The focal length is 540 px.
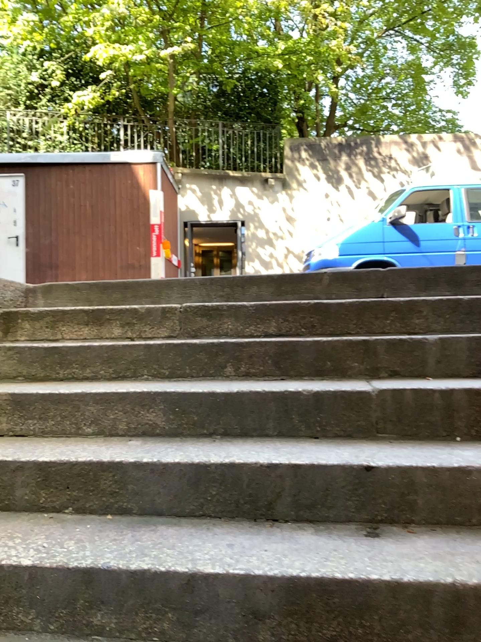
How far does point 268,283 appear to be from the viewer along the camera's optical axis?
285cm

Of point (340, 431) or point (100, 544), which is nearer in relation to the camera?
point (100, 544)

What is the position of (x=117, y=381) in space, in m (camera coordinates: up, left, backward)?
(-0.25, 0.50, -2.18)

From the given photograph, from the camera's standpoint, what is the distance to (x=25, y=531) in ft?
4.83

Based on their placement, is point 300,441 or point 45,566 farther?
point 300,441

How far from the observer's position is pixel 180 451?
1715 millimetres

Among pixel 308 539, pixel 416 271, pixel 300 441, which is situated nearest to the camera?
pixel 308 539

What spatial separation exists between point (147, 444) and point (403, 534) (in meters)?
0.84

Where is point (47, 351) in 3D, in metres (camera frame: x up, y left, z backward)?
(-0.14, 0.86, -2.37)

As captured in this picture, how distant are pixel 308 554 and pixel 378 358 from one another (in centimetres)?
101

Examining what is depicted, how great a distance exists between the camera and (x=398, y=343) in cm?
215

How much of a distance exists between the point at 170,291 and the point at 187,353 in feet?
1.98

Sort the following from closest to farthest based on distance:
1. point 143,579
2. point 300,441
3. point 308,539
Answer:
point 143,579, point 308,539, point 300,441

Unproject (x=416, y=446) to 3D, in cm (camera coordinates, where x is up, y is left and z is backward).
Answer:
(-40, -54, -168)

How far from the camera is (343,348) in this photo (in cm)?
217

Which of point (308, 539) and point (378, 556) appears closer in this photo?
point (378, 556)

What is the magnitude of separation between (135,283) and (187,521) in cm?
160

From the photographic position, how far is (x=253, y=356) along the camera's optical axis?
2.23 m

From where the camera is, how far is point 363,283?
2693 millimetres

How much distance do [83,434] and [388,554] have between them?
1.14m

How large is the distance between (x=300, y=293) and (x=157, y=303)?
72 centimetres

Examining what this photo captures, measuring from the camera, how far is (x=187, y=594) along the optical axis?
1230 mm

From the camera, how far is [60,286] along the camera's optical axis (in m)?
2.90
